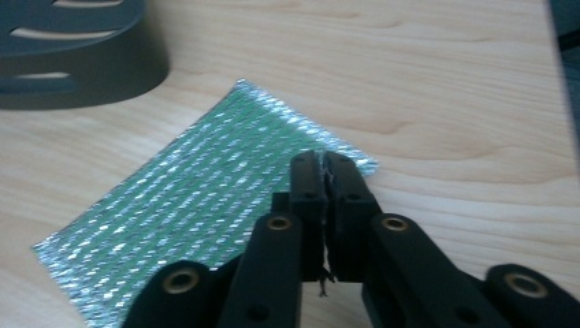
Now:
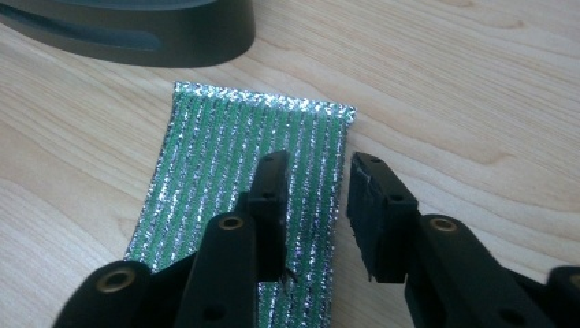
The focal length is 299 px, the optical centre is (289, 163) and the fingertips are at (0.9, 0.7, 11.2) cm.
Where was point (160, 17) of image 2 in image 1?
[79, 53]
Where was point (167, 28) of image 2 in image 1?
[86, 63]
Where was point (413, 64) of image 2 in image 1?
[314, 66]
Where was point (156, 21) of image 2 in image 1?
[75, 58]
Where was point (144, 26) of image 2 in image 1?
[62, 67]
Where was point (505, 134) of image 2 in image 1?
[401, 107]
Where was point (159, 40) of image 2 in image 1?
[77, 79]
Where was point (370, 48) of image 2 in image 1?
[274, 60]
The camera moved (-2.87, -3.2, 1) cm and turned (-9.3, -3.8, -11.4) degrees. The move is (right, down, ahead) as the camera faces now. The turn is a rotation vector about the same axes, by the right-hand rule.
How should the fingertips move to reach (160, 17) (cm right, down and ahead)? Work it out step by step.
Same point in image 1: (79, 53)
Lens distortion: small
Without the rotation = (79, 53) rotated by (9.3, 3.8, 11.4) degrees = (122, -40)
Shift in y = -40 - 17 = -57 px
Pixels from centre = -40 - 163 = -203 px
Depth = (focal length * move down - pixels from centre * move ahead) / shift = (299 * (-3.2) - (-203) * 1) / (-57) = (-956.8 - (-203)) / (-57) = -753.8 / (-57) = 13.2 cm
Right of the camera: about -5.8 cm
Down from the camera: about -6.6 cm
From the fingertips = (right, down, depth) - fingertips = (-5.8, -6.6, 13.2) - (0.9, 0.7, 11.2) = (-6.7, -7.3, 2.0) cm
Is that point where the fingertips would close? no
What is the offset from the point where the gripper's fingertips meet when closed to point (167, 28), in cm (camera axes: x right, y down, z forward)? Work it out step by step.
Same point in image 1: (86, 63)
Lens distortion: small
Without the rotation = (86, 63) rotated by (9.3, 3.8, 11.4) degrees = (128, -28)
Shift in y = -28 - 28 = -56 px
Pixels from centre = -28 - 163 = -191 px
Depth = (focal length * move down - pixels from centre * move ahead) / shift = (299 * (-3.2) - (-191) * 1) / (-56) = (-956.8 - (-191)) / (-56) = -765.8 / (-56) = 13.7 cm
Right of the camera = (x - centre x) * depth / focal length = (167 - 289) * 13.7 / 299 = -5.6 cm
Down from the camera = (y - centre y) * depth / focal length = (28 - 163) * 13.7 / 299 = -6.2 cm
From the fingertips = (right, down, depth) - fingertips = (-5.6, -6.2, 13.7) - (0.9, 0.7, 11.2) = (-6.5, -6.9, 2.5) cm
Is that point where the fingertips would close? no
